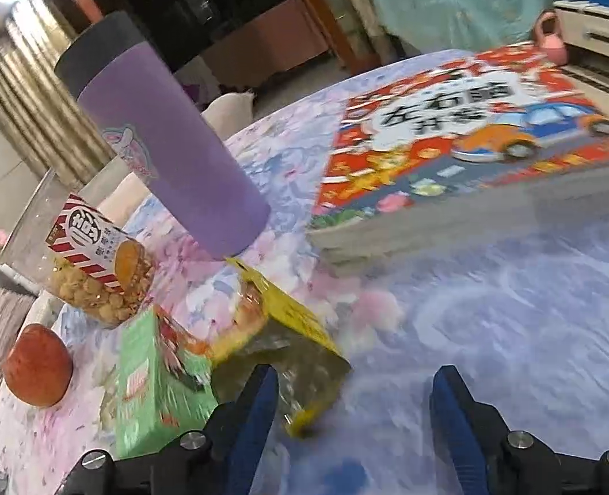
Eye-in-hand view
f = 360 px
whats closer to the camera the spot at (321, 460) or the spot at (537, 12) That would be the spot at (321, 460).
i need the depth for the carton I'd estimate 123 mm.
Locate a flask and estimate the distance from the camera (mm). (162, 133), 202 mm
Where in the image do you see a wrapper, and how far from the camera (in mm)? (288, 346), 119 mm
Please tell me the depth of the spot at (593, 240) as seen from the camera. I'd say 109 mm.
